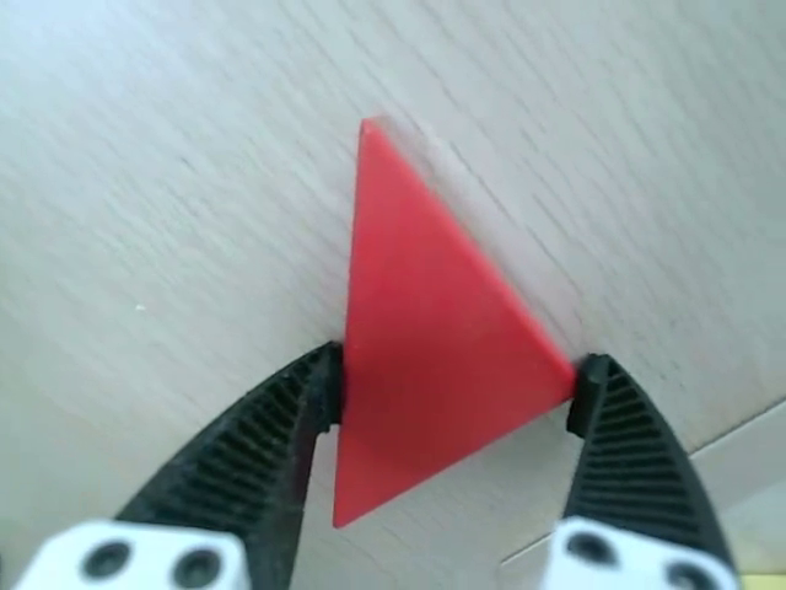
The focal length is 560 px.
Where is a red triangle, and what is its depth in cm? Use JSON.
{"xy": [451, 365], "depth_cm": 11.5}
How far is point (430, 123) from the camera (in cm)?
9.7
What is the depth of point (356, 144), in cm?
9.9
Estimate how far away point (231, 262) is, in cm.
11.1
